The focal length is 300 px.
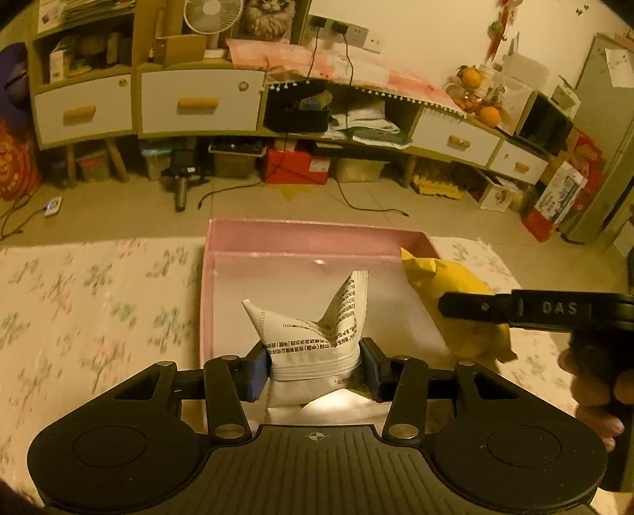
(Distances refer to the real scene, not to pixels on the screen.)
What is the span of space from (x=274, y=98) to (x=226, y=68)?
17.0 cm

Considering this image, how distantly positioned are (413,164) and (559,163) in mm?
904

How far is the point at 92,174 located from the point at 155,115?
0.345 meters

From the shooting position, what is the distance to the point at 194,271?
283 mm

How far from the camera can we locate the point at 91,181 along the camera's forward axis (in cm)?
78.3

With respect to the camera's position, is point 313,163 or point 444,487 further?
point 313,163

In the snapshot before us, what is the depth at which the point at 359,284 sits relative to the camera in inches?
5.64

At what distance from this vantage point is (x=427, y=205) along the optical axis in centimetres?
114.1

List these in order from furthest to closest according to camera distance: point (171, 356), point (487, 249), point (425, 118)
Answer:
point (425, 118)
point (487, 249)
point (171, 356)

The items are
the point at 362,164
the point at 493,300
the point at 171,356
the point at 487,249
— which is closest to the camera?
the point at 493,300

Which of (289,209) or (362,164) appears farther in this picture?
(362,164)

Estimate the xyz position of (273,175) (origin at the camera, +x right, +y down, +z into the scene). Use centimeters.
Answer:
(-15.1, -33.0, 95.6)

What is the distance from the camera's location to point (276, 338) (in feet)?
0.409

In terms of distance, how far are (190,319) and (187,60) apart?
2.497ft

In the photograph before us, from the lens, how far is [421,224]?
3.402ft

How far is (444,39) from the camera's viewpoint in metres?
0.879

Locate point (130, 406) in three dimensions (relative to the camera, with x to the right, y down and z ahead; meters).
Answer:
(-0.050, 0.035, 0.061)

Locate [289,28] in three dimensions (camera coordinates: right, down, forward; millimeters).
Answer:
(-101, -851, 764)

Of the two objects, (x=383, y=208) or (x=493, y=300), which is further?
(x=383, y=208)

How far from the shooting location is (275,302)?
27.8cm

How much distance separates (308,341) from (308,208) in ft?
2.776

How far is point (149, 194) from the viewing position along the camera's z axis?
0.815 m

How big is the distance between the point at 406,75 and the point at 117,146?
1.006m
